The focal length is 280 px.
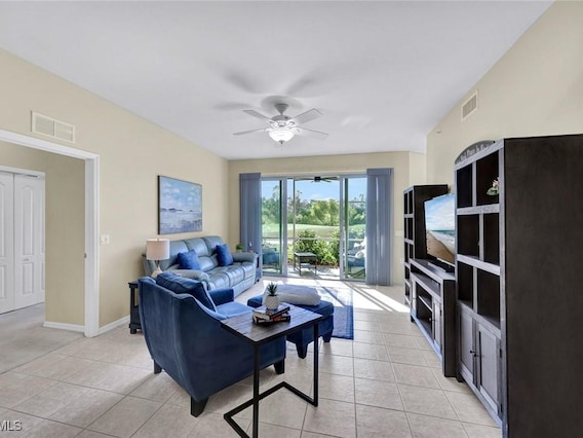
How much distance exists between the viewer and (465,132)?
3264 mm

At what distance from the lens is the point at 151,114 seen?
12.5ft

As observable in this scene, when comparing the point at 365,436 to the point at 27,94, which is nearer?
the point at 365,436

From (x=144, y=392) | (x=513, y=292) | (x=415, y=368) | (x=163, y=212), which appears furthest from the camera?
(x=163, y=212)

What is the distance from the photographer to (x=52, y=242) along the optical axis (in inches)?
134

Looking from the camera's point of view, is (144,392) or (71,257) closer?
(144,392)

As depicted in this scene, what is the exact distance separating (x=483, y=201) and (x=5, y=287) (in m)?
6.00

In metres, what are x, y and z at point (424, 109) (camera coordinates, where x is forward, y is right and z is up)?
(3.69, 1.69, 1.40)

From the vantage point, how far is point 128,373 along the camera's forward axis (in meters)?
2.45

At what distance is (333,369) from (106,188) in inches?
128

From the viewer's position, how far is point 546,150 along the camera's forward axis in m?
1.71

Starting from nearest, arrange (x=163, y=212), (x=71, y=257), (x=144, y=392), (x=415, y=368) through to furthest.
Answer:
(x=144, y=392) → (x=415, y=368) → (x=71, y=257) → (x=163, y=212)

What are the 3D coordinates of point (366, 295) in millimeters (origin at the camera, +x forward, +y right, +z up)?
(5161, 1349, -1380)

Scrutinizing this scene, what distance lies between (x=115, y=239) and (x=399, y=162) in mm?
5319

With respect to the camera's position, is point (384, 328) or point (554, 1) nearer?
point (554, 1)

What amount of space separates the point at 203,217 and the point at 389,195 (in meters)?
3.86

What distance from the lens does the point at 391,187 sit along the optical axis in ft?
19.6

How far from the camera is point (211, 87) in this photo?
299 cm

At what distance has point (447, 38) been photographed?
2257mm

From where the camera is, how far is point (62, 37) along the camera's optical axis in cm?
216

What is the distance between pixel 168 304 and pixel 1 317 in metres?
3.75

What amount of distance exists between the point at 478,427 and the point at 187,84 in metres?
3.80

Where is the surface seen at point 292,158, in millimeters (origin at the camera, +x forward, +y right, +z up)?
(6483, -3, 1380)
